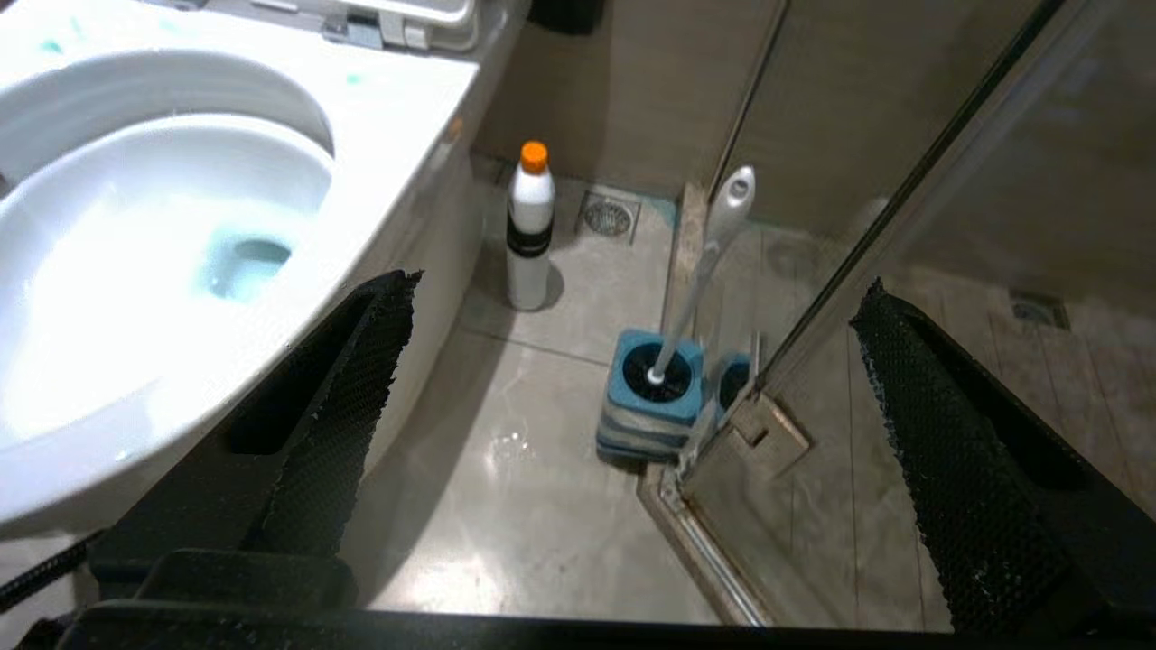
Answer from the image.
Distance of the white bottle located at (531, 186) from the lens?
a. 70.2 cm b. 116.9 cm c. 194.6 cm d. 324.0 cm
a
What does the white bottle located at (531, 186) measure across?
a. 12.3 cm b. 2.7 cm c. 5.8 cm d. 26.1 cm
c
